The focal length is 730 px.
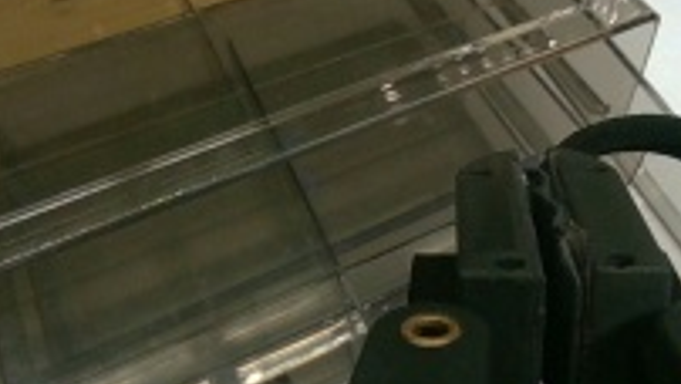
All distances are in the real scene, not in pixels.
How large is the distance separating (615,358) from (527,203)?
0.024 m

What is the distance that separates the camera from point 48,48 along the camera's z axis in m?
0.244

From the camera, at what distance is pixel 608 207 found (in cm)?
8.6

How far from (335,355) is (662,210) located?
0.096m

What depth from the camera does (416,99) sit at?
0.141 m

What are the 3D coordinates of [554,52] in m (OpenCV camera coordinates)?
(0.044, -0.029, 0.146)

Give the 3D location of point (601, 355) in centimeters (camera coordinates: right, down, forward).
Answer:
(2.8, 1.8, 7.6)

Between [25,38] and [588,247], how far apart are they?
21.0cm

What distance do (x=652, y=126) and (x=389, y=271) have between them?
0.105 meters

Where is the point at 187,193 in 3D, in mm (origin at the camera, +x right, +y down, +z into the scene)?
(-26, 0, 135)

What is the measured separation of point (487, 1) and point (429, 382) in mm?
155

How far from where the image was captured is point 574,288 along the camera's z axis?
77 mm

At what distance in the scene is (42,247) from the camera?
0.435 feet

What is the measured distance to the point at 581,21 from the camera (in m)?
0.148

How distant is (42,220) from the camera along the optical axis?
135mm

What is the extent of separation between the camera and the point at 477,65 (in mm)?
144

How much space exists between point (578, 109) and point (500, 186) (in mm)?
86

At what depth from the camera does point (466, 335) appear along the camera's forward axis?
0.232 feet
